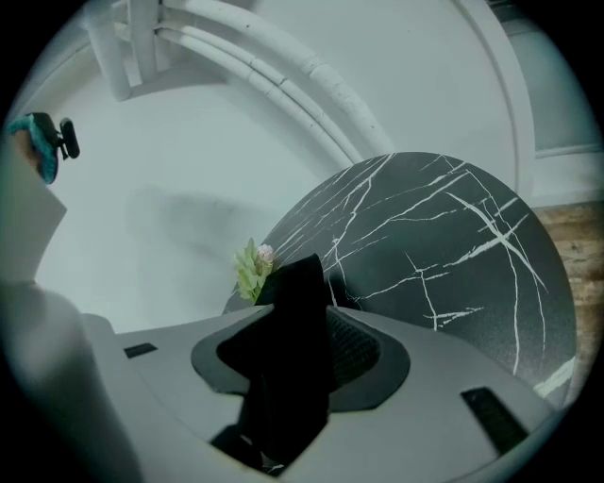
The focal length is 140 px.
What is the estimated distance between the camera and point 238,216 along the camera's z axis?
64.2cm

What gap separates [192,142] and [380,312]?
0.924m

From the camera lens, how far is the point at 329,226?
0.911ft

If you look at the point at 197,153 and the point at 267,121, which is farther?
the point at 267,121

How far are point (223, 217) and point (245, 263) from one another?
0.386m

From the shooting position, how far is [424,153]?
17.2 centimetres

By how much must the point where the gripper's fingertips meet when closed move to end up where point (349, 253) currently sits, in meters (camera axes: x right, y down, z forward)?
(0.073, -0.032, 0.085)

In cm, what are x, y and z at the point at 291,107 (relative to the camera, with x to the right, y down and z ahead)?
(-4.2, -52.4, 45.3)

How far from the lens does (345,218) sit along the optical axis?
25.0 cm

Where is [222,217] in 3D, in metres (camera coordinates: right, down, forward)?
(-0.368, -0.094, 0.608)

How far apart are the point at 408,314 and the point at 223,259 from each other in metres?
0.676

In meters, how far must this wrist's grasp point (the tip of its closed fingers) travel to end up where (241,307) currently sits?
0.374

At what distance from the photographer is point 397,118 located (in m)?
0.366

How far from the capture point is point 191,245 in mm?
539

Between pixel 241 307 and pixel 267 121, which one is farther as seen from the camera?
pixel 267 121

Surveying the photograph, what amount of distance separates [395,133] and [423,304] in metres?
0.591

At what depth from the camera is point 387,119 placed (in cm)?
37.4

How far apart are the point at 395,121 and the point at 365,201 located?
448 mm

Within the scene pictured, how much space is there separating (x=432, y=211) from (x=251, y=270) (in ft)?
1.122

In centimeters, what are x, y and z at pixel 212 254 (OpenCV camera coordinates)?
(-40.1, 7.4, 58.1)

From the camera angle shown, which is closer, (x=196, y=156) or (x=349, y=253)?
(x=349, y=253)

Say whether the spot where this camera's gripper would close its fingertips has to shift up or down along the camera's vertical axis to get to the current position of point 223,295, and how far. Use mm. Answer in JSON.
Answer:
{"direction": "down", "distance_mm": 214}

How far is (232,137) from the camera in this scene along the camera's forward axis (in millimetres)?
629

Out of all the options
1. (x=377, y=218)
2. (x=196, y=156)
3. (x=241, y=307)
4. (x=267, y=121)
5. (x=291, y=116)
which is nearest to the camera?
(x=377, y=218)

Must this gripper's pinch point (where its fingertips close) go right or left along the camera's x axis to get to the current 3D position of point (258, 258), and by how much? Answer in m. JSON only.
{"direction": "left", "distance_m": 0.106}

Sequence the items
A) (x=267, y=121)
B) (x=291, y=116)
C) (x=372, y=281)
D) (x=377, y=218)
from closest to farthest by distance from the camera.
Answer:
1. (x=372, y=281)
2. (x=377, y=218)
3. (x=291, y=116)
4. (x=267, y=121)

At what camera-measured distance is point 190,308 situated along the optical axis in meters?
0.504
